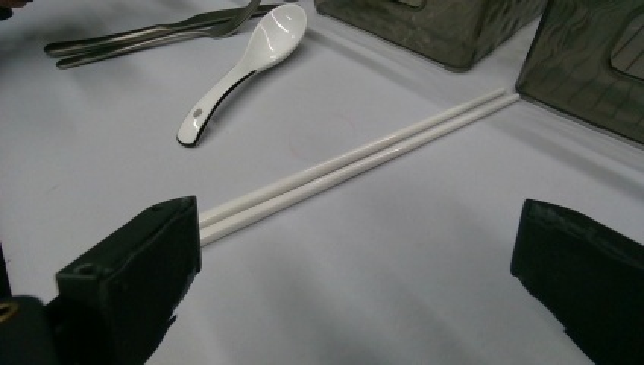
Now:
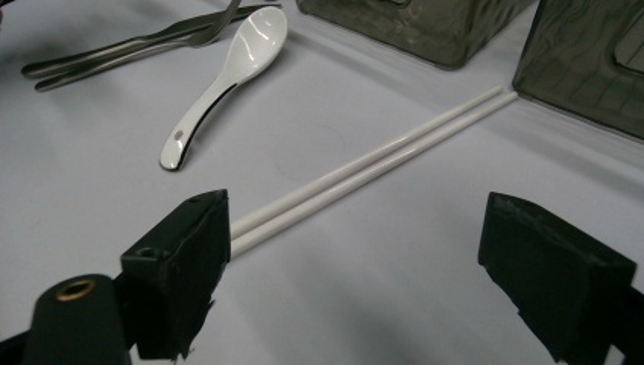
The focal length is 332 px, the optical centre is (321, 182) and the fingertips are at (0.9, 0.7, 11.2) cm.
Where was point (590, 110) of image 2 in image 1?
[587, 113]
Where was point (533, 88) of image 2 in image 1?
[535, 92]
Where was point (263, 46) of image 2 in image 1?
[282, 38]
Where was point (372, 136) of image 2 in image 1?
[382, 125]
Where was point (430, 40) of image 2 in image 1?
[441, 44]
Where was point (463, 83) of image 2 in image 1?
[469, 84]
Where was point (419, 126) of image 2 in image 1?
[427, 119]
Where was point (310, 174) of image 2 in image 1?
[321, 155]
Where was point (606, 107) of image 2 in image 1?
[603, 111]
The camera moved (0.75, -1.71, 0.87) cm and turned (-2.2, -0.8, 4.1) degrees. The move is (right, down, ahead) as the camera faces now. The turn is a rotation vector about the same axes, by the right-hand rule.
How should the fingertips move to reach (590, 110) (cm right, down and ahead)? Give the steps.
Match in image 1: (587, 113)
Lens distortion: small
Corrected for the turn = (587, 113) rotated by (2.2, 0.8, -4.1) degrees = (591, 79)
Shift in y = 79 − 110 = -31 px
Pixels from centre = 79 − 182 = -103 px
Depth = (focal length × move down − pixels from centre × move ahead) / shift = (332 × (-1.71) − (-103) × 0.87) / (-31) = (-567.72 − (-89.61)) / (-31) = -478.11 / (-31) = 15.4 cm
Right of the camera = (x − centre x) × depth / focal length = (590 − 321) × 15.4 / 332 = 12.5 cm
Down from the camera = (y − centre y) × depth / focal length = (110 − 182) × 15.4 / 332 = -3.3 cm
From the fingertips = (right, down, depth) − fingertips = (12.5, -3.3, 15.4) − (0.9, 0.7, 11.2) = (11.6, -4.0, 4.2) cm
Would the fingertips close on that exact spot? no
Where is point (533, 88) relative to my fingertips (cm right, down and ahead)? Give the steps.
Match in image 1: (535, 92)
Lens distortion: small
Corrected for the turn = (535, 92) rotated by (2.2, 0.8, -4.1) degrees = (537, 62)
Shift in y = 62 − 88 = -26 px
Pixels from centre = 62 − 182 = -120 px
Depth = (focal length × move down − pixels from centre × move ahead) / shift = (332 × (-1.71) − (-120) × 0.87) / (-26) = (-567.72 − (-104.4)) / (-26) = -463.32 / (-26) = 17.8 cm
Right of the camera = (x − centre x) × depth / focal length = (533 − 321) × 17.8 / 332 = 11.4 cm
Down from the camera = (y − centre y) × depth / focal length = (88 − 182) × 17.8 / 332 = -5.0 cm
From the fingertips = (right, down, depth) − fingertips = (11.4, -5.0, 17.8) − (0.9, 0.7, 11.2) = (10.5, -5.7, 6.6) cm
Would the fingertips close on that exact spot? no
